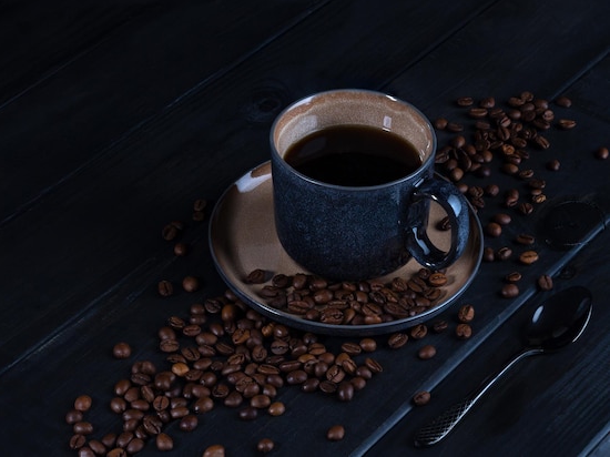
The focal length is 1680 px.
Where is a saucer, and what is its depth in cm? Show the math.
Position in the image: (265, 253)
Edges: (210, 235), (467, 286)
Span in pixels = √((467 - 210)² + (286 - 235)²) = 262 px
True span ≈ 14.3 cm
Depth = focal length · true span / span in pixels = 1680 · 14.3 / 262 = 91.7 cm
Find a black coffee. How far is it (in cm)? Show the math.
Position in the image: (353, 155)
Edges: (285, 154), (419, 159)
Span in pixels = √((419 - 285)² + (159 - 154)²) = 134 px
True span ≈ 7.2 cm
Depth = focal length · true span / span in pixels = 1680 · 7.2 / 134 = 90.3 cm
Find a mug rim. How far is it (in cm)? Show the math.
Position in the image: (339, 186)
Edges: (268, 135), (435, 144)
Span in pixels = √((435 - 268)² + (144 - 135)²) = 167 px
True span ≈ 8.5 cm
Depth = focal length · true span / span in pixels = 1680 · 8.5 / 167 = 85.5 cm
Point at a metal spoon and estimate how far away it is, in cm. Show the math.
Position in the image: (539, 339)
Edges: (417, 446), (590, 293)
Span in pixels = √((590 - 417)² + (446 - 293)²) = 231 px
True span ≈ 12.2 cm
Depth = focal length · true span / span in pixels = 1680 · 12.2 / 231 = 88.7 cm
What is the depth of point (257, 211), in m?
0.936
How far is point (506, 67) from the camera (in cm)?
106.4
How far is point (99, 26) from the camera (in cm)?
111.2
